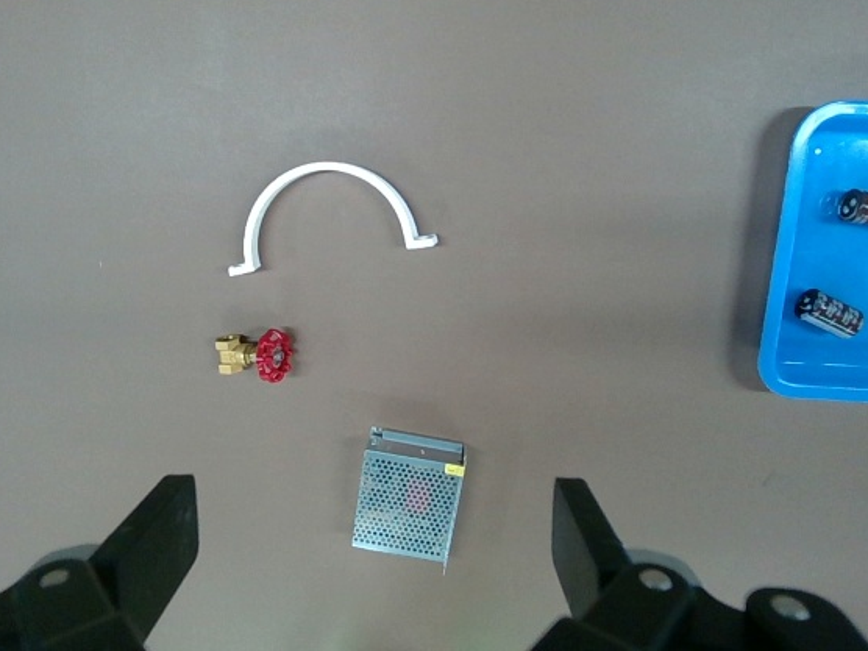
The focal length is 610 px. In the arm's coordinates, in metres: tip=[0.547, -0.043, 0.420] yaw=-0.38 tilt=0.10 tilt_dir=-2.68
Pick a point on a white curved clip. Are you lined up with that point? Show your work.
White curved clip: at (416, 241)
Spot straight below the gripper: (433, 274)
Gap right in the picture ≈ -0.014 m
Gap up in the picture ≈ 0.034 m
Picture right, in the arm's axes = (cos(yaw), sin(yaw)) = (cos(-0.38), sin(-0.38)) = (0.929, -0.371)
Picture up, in the arm's axes = (-sin(yaw), cos(yaw)) = (0.371, 0.929)
Move = gap right · picture right + gap up · picture up = -0.014 · (0.929, -0.371) + 0.034 · (0.371, 0.929) = (0.000, 0.037) m
Target = tip + move = (0.547, -0.043) + (0.000, 0.037) = (0.547, -0.006) m
Distance to move = √(0.000² + 0.037²) = 0.037 m
Lined up (within 0.02 m)? 0.037 ≥ 0.02, so no
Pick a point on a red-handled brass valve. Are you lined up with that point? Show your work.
Red-handled brass valve: at (270, 353)
Spot straight below the gripper: (433, 274)
Gap right in the picture ≈ -0.152 m
Gap up in the picture ≈ -0.069 m
Picture right, in the arm's axes = (cos(yaw), sin(yaw)) = (cos(-0.38), sin(-0.38)) = (0.929, -0.371)
Picture up, in the arm's axes = (-sin(yaw), cos(yaw)) = (0.371, 0.929)
Move = gap right · picture right + gap up · picture up = -0.152 · (0.929, -0.371) + (-0.069) · (0.371, 0.929) = (-0.167, -0.008) m
Target = tip + move = (0.547, -0.043) + (-0.167, -0.008) = (0.380, -0.051) m
Distance to move = √((-0.167)² + (-0.008)²) = 0.167 m
Lined up (within 0.02 m)? 0.167 ≥ 0.02, so no
